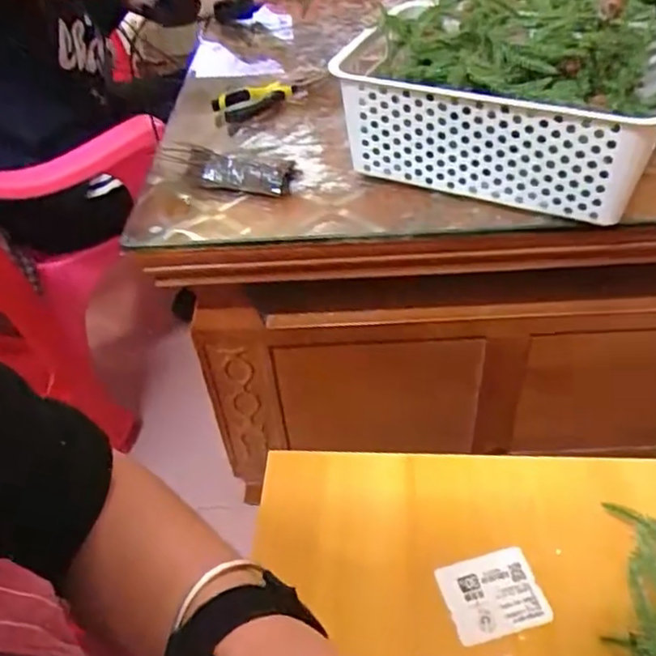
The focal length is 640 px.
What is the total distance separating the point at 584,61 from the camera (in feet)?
1.948

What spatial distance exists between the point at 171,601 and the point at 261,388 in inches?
20.71

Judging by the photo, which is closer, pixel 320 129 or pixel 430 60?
pixel 430 60

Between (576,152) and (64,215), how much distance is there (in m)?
0.816

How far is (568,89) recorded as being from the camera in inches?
23.10

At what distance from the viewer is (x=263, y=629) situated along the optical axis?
0.787 feet

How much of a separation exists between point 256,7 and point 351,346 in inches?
24.92

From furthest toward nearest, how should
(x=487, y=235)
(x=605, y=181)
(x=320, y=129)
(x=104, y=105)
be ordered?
(x=104, y=105) > (x=320, y=129) > (x=487, y=235) > (x=605, y=181)

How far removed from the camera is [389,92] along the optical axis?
598mm

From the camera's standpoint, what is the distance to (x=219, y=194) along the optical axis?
0.692m

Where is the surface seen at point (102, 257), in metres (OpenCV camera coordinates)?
(-0.377, -0.117, 1.076)

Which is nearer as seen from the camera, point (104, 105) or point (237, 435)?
point (237, 435)

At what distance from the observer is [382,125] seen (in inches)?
24.86

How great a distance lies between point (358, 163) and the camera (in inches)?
26.74

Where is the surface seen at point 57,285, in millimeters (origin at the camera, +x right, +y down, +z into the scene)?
(-454, -71, 1081)

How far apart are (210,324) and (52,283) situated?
1.524 ft

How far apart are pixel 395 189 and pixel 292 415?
12.90 inches

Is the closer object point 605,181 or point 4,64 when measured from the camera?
point 605,181

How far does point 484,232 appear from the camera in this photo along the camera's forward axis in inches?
24.36

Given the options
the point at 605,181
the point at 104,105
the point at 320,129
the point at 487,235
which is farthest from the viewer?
the point at 104,105

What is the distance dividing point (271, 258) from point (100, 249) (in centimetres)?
53.2

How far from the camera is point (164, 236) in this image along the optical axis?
649mm

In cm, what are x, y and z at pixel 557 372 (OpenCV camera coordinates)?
(29.2, 5.6, 81.8)
